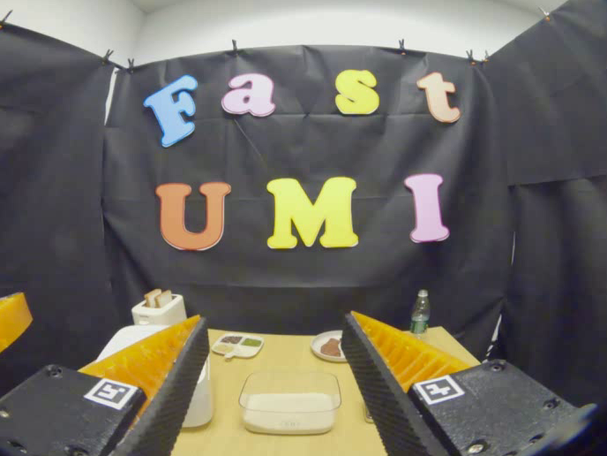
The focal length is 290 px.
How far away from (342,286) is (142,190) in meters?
0.96

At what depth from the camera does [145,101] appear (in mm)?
1052

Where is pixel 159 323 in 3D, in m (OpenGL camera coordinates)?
(-0.451, -0.357, -0.785)

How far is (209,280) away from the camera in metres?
1.11

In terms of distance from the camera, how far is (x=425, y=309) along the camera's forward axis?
84.3cm

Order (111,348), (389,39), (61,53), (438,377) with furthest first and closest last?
1. (389,39)
2. (61,53)
3. (111,348)
4. (438,377)

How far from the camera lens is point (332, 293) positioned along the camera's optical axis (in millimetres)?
1106

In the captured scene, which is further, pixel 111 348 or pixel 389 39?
pixel 389 39

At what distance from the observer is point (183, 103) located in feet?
3.56

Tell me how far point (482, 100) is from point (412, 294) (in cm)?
115.2

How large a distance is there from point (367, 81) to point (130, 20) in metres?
1.91

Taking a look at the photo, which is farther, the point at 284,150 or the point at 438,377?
the point at 284,150

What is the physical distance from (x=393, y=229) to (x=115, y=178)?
122.7 cm

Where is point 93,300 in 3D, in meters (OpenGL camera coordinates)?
(-0.853, -0.362, -0.907)

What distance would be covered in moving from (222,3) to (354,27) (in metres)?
1.00

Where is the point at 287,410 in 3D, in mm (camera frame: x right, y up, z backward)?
(-21, -481, -531)

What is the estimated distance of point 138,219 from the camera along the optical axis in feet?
3.53

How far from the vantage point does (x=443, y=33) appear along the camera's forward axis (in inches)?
51.22

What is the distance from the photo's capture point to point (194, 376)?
4.30 inches

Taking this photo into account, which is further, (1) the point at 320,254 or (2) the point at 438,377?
(1) the point at 320,254

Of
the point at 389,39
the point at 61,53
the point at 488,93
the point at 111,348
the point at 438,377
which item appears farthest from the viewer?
the point at 389,39

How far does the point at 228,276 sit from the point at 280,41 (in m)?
1.38

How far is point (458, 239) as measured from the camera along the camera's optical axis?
1.10 metres
